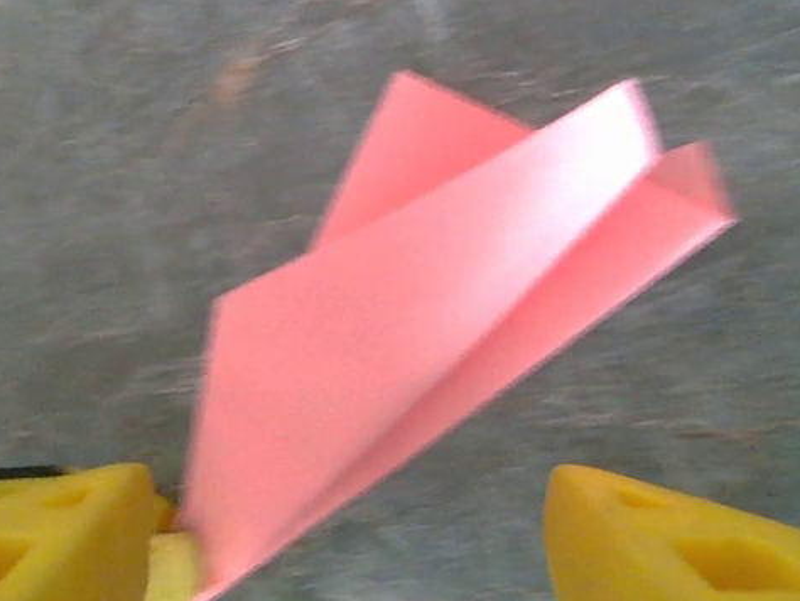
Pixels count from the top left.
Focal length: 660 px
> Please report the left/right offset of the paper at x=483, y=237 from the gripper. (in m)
0.029 metres to the right to line up with the paper at x=483, y=237.
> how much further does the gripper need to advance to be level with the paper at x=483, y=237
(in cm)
Roughly 6.1 centimetres.
